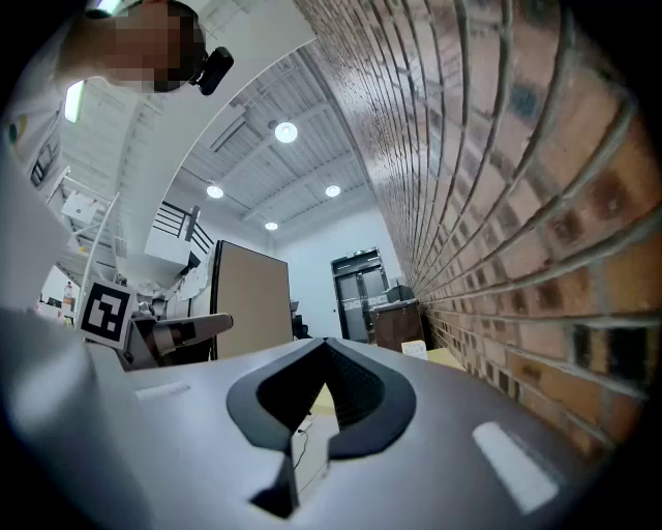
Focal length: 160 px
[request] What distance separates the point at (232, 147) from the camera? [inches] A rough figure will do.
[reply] 134 inches
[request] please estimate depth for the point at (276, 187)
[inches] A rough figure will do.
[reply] 206 inches
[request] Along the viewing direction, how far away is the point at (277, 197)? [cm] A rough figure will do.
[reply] 533 centimetres
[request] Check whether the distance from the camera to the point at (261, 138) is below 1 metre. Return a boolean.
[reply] False
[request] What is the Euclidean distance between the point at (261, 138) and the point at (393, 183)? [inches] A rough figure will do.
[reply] 173 inches
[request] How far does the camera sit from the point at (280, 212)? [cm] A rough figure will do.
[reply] 638 centimetres
